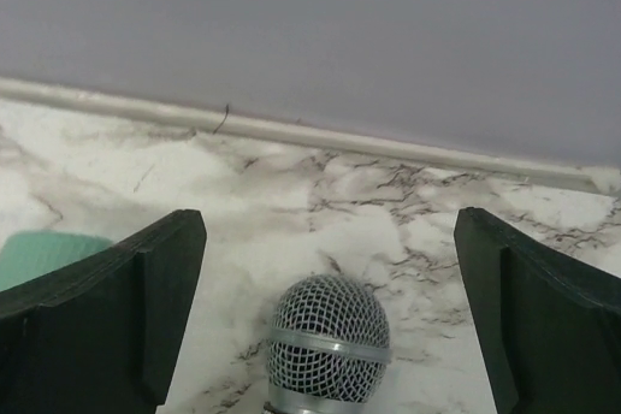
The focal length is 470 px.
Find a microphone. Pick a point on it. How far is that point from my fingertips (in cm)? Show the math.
Where the fingertips would meet: pixel (329, 220), depth: about 14.9 cm
Microphone: pixel (330, 336), depth: about 16.7 cm
Ahead = object depth - fingertip depth = 16.7 - 14.9 = 1.8 cm
Right of the fingertips: about 0.0 cm
Down from the fingertips: about 4.3 cm
Straight-line distance = sqrt(ahead^2 + right^2 + down^2) = sqrt(1.8^2 + 0.0^2 + 4.3^2) = 4.7 cm
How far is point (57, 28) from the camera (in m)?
0.18
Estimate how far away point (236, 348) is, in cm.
20.1
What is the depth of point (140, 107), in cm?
22.6
